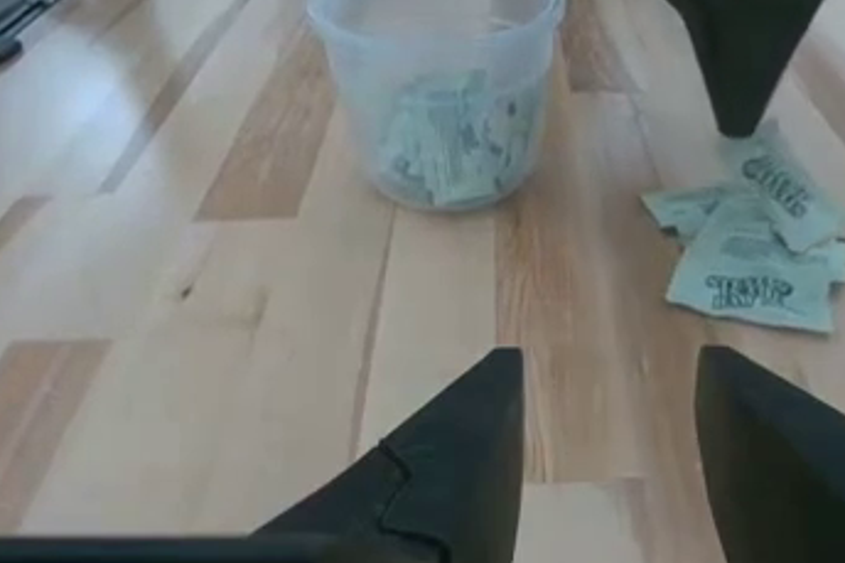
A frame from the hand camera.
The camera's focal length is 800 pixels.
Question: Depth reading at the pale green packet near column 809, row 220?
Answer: 0.346 m.

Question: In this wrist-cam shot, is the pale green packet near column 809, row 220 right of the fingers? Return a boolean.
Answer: True

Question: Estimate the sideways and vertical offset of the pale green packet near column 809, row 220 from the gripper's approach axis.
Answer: Right by 0.107 m; down by 0.058 m.

